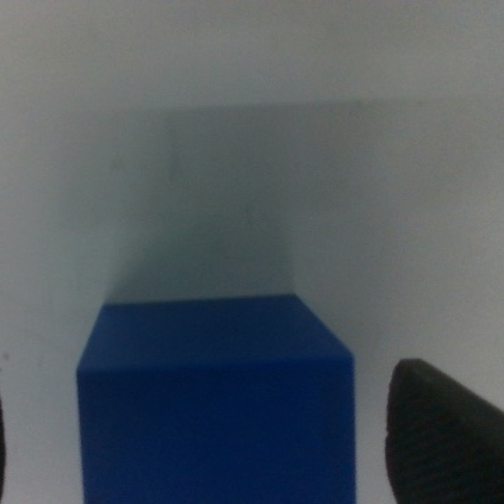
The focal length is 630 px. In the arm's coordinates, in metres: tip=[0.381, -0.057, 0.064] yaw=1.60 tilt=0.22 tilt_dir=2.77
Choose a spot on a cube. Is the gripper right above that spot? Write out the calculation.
Cube: pixel (214, 399)
Spot straight below the gripper: (194, 417)
Gap right in the image ≈ 0.004 m
Gap up in the image ≈ 0.004 m
Image right, in the arm's axes = (cos(yaw), sin(yaw)) = (cos(1.60), sin(1.60)) = (-0.029, 1.000)
Image up, in the arm's axes = (-sin(yaw), cos(yaw)) = (-1.000, -0.029)
Move = gap right × image right + gap up × image up = 0.004 × (-0.029, 1.000) + 0.004 × (-1.000, -0.029) = (-0.004, 0.004) m
Goal = tip + move = (0.381, -0.057) + (-0.004, 0.004) = (0.377, -0.053) m
Distance to move = √((-0.004)² + 0.004²) = 0.006 m
Lined up (within 0.02 m)? 0.006 < 0.02, so yes
